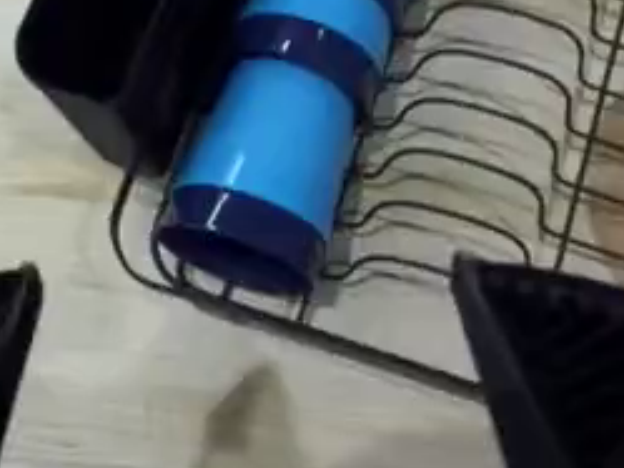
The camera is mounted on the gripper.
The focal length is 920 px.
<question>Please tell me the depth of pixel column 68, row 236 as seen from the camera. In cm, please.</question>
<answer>47.4 cm</answer>
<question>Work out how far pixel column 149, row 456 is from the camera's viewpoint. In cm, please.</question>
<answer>44.5 cm</answer>
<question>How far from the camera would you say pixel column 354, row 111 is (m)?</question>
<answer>0.423 m</answer>
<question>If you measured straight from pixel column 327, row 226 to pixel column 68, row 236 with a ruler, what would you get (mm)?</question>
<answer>152 mm</answer>
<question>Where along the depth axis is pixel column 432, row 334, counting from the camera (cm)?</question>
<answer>46.3 cm</answer>
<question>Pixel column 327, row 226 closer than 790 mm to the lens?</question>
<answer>yes</answer>
